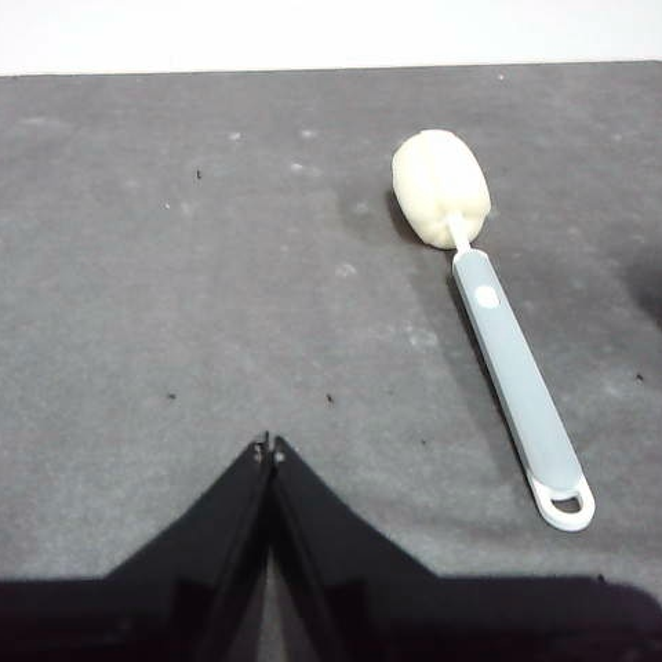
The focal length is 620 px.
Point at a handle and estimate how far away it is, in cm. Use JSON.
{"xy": [553, 469], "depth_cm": 23.7}
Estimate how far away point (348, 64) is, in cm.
68.6
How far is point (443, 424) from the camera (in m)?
0.27
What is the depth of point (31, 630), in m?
0.05
